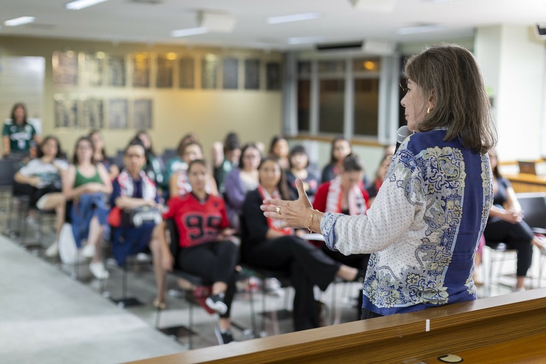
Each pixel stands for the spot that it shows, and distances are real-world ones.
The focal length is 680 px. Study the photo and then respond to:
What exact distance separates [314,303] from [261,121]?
956 cm

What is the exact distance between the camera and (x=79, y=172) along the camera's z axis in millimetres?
6410

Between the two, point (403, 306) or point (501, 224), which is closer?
point (403, 306)

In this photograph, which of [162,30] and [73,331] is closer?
[73,331]

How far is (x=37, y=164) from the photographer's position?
7.47 m

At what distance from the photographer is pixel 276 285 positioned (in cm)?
585

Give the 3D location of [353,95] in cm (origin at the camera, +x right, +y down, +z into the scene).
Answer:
(152, -163, 1282)

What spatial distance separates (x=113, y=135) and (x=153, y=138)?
747mm

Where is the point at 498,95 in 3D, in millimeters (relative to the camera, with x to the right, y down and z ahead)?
(3001, -1148, 9055)

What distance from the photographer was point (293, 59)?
539 inches

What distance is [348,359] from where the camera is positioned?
1.74m

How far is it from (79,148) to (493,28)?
5.72m

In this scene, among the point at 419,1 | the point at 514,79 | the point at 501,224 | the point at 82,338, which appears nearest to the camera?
the point at 82,338

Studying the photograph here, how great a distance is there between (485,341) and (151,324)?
3.21 meters

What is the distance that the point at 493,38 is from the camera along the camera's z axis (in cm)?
909

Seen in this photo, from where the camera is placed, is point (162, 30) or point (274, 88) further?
point (274, 88)

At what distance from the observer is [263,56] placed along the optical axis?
1351cm

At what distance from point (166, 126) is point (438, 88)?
11.1m

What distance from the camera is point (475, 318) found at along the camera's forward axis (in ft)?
6.15

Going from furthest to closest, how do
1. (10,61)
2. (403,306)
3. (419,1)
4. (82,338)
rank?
(10,61), (419,1), (82,338), (403,306)

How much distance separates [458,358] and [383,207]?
0.48 meters

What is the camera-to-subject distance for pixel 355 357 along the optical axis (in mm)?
1757

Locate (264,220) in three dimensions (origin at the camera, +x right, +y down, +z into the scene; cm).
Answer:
(-6, 26, 469)
